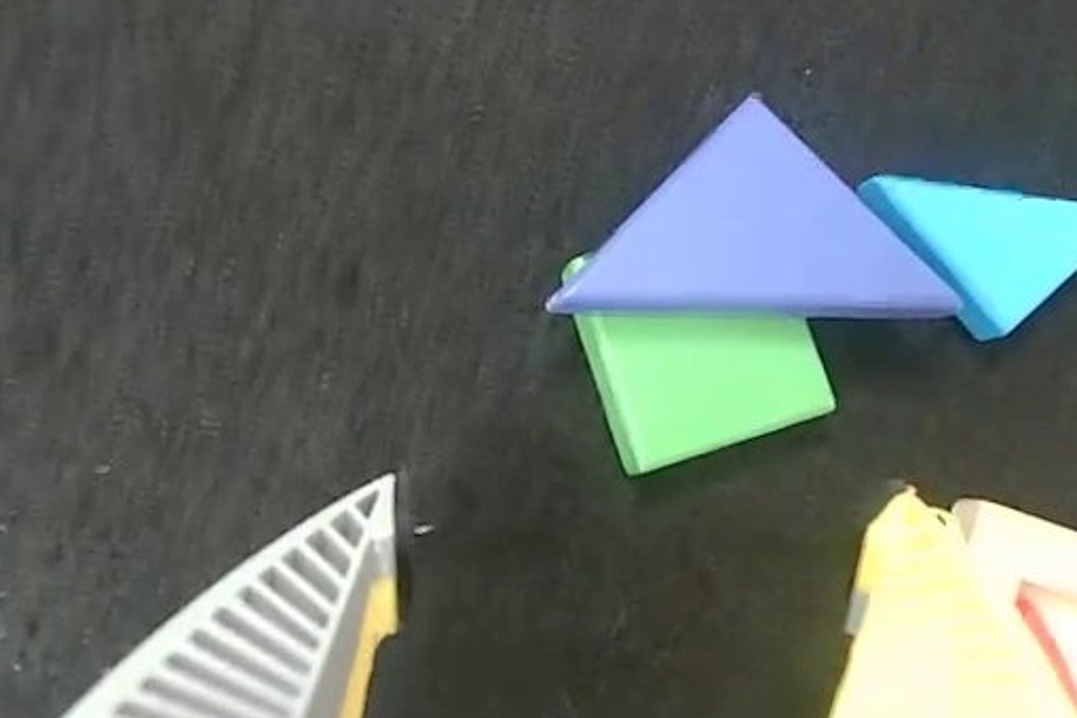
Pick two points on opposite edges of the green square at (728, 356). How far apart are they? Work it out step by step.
Real size ≈ 3.5 cm
Opposite edges: (600, 398), (809, 330)
Size in pixels = sqrt((809 - 600)^2 + (398 - 330)^2) = 220 px
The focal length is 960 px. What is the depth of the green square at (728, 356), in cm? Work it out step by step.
Distance = focal length * real size / size in pixels = 960 * 3.5 / 220 = 15.3 cm
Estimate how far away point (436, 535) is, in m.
0.152
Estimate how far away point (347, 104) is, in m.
0.161
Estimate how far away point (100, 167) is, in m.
0.156
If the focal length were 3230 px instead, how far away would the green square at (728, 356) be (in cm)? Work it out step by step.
Distance = focal length * real size / size in pixels = 3230 * 3.5 / 220 = 51.4 cm
